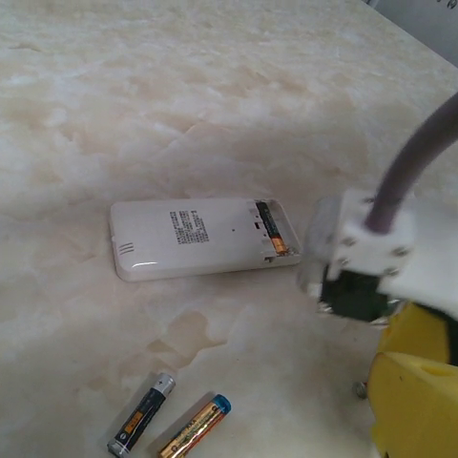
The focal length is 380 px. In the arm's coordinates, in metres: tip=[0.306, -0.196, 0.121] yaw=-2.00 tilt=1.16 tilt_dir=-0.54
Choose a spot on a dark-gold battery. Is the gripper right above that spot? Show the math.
Dark-gold battery: pixel (142, 424)
Going straight down, the gripper lands at: (129, 445)
Gap right in the picture ≈ 0.005 m
Gap up in the picture ≈ 0.009 m
Picture right, in the arm's axes = (cos(yaw), sin(yaw)) = (cos(-2.00), sin(-2.00)) = (-0.416, -0.909)
Picture up, in the arm's axes = (-sin(yaw), cos(yaw)) = (0.909, -0.416)
Move = gap right × picture right + gap up × picture up = 0.005 × (-0.416, -0.909) + 0.009 × (0.909, -0.416) = (0.006, -0.008) m
Goal = tip + move = (0.306, -0.196) + (0.006, -0.008) = (0.312, -0.204) m
Distance to move = √(0.006² + (-0.008)²) = 0.010 m
Lined up (within 0.02 m)? 0.010 < 0.02, so yes
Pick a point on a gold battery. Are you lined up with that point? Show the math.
Gold battery: pixel (195, 426)
Going straight down, the gripper lands at: (129, 445)
Gap right in the picture ≈ 0.031 m
Gap up in the picture ≈ 0.010 m
Picture right, in the arm's axes = (cos(yaw), sin(yaw)) = (cos(-2.00), sin(-2.00)) = (-0.416, -0.909)
Picture up, in the arm's axes = (-sin(yaw), cos(yaw)) = (0.909, -0.416)
Move = gap right × picture right + gap up × picture up = 0.031 × (-0.416, -0.909) + 0.010 × (0.909, -0.416) = (-0.004, -0.032) m
Goal = tip + move = (0.306, -0.196) + (-0.004, -0.032) = (0.302, -0.228) m
Distance to move = √((-0.004)² + (-0.032)²) = 0.032 m
Lined up (within 0.02 m)? 0.032 ≥ 0.02, so no
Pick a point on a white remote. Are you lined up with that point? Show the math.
White remote: pixel (195, 239)
Going straight down, the gripper lands at: (129, 445)
Gap right in the picture ≈ 0.030 m
Gap up in the picture ≈ 0.113 m
Picture right, in the arm's axes = (cos(yaw), sin(yaw)) = (cos(-2.00), sin(-2.00)) = (-0.416, -0.909)
Picture up, in the arm's axes = (-sin(yaw), cos(yaw)) = (0.909, -0.416)
Move = gap right × picture right + gap up × picture up = 0.030 × (-0.416, -0.909) + 0.113 × (0.909, -0.416) = (0.090, -0.074) m
Goal = tip + move = (0.306, -0.196) + (0.090, -0.074) = (0.396, -0.270) m
Distance to move = √(0.090² + (-0.074)²) = 0.117 m
Lined up (within 0.02 m)? 0.117 ≥ 0.02, so no
